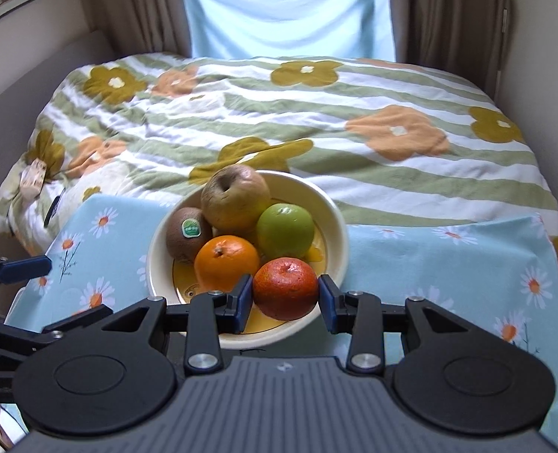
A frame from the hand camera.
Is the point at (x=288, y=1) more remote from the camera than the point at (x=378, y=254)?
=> Yes
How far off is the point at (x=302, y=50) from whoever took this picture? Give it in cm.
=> About 124.4cm
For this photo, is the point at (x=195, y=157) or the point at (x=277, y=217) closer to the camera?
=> The point at (x=277, y=217)
